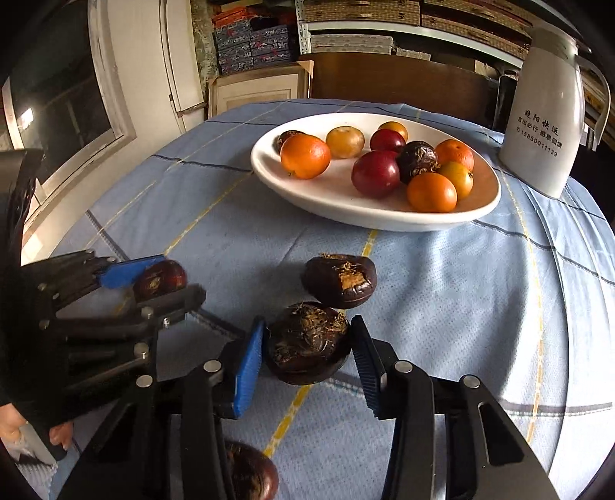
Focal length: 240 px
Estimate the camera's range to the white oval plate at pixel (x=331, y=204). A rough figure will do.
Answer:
approx. 14 centimeters
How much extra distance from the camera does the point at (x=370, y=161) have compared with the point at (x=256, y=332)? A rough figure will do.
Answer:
approx. 7 centimeters
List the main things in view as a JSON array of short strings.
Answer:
["gripper", "dark brown round items", "dish", "fruit", "jug or flask", "tablecloth", "shelves"]
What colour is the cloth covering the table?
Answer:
The cloth is mostly blue.
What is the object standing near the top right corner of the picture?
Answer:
It is a tall jug or flask with a handle and dark writing on its side.
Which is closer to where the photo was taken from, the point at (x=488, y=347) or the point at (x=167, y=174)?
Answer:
the point at (x=488, y=347)
